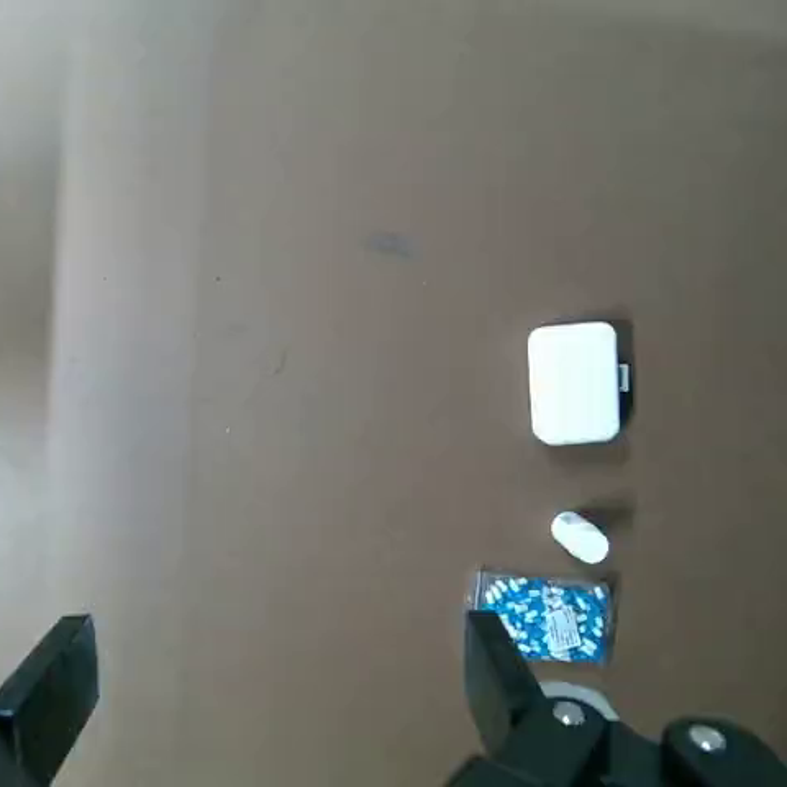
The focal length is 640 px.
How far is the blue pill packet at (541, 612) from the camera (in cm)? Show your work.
True size ≈ 8.1 cm
Endpoints: (538, 659), (545, 577)
Size in the image = √((545 - 538)² + (659 - 577)²) = 82 px
Distance = focal length × true size / size in the image = 640 × 8.1 / 82 = 63.2 cm
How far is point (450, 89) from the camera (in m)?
0.572
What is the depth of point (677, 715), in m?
0.647
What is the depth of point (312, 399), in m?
0.600
